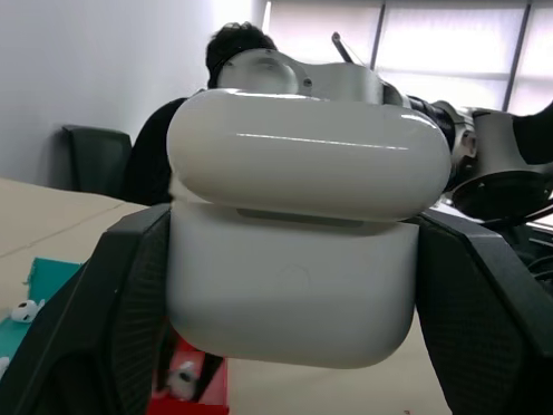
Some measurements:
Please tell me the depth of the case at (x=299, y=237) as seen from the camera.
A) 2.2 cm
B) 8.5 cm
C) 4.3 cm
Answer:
B
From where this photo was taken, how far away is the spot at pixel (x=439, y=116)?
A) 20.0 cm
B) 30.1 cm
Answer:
B
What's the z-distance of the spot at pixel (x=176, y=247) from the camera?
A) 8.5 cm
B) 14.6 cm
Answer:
A
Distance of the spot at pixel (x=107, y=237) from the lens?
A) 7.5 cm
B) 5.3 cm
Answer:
A
